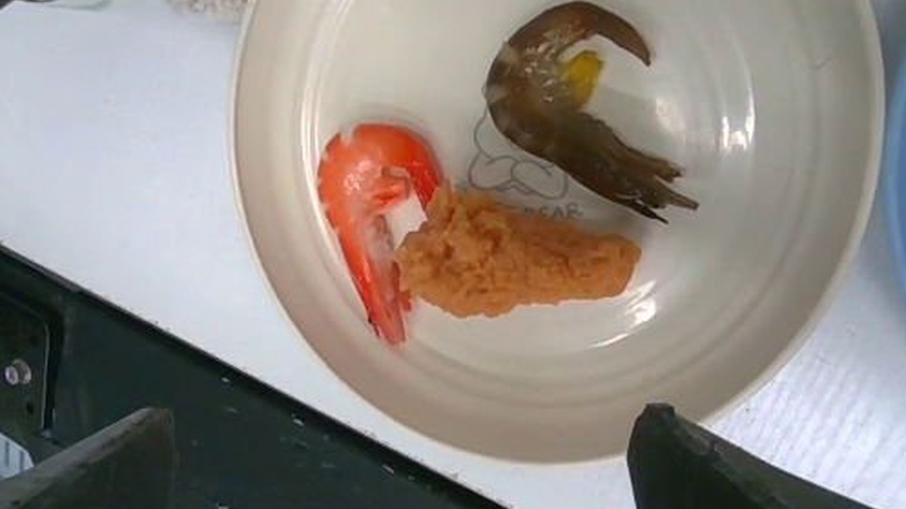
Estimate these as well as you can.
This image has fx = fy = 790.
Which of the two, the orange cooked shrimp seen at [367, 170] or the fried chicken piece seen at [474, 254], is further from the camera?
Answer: the orange cooked shrimp
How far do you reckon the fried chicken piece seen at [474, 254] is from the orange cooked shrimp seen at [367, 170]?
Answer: roughly 6.2 centimetres
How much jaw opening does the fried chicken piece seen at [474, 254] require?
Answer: roughly 3.3 centimetres
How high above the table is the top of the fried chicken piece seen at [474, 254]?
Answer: roughly 4.2 centimetres
